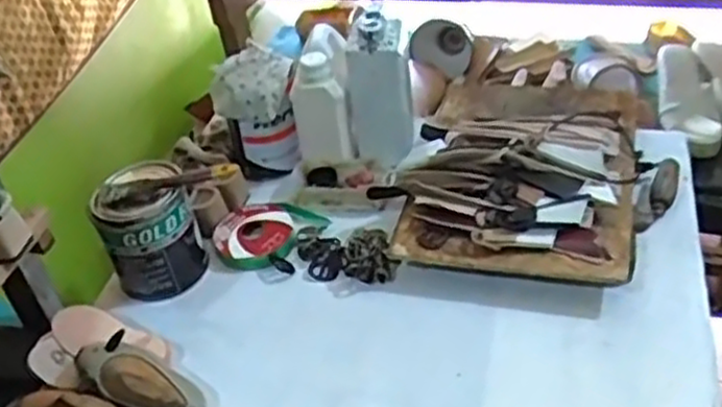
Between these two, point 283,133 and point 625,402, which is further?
point 283,133

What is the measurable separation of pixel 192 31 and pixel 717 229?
1.230 metres

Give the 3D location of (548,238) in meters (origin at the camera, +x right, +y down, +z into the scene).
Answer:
(0.202, 0.038, 0.857)

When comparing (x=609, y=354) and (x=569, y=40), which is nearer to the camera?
(x=609, y=354)

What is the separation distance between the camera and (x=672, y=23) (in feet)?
4.906

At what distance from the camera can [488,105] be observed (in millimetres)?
1127

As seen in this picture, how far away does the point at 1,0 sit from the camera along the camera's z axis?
1.290 m

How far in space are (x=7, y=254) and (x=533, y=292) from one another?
570mm

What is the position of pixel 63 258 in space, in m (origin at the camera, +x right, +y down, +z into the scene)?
(-0.609, 0.112, 1.621)

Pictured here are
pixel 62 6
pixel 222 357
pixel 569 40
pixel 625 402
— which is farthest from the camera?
pixel 569 40

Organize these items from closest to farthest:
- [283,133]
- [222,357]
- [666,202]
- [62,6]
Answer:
[222,357], [666,202], [283,133], [62,6]

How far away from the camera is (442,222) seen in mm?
901

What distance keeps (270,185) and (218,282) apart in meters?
0.183

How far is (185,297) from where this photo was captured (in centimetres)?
91.9

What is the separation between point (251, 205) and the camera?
1022mm

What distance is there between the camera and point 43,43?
140.4 cm

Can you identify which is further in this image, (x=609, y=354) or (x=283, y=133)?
(x=283, y=133)

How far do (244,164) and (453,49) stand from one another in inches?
23.91

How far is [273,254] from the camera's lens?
0.957m

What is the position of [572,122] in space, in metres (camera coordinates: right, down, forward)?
(0.269, -0.103, 1.010)

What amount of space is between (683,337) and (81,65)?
119.9cm

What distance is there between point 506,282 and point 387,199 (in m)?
0.203

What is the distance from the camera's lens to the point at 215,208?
1014 millimetres
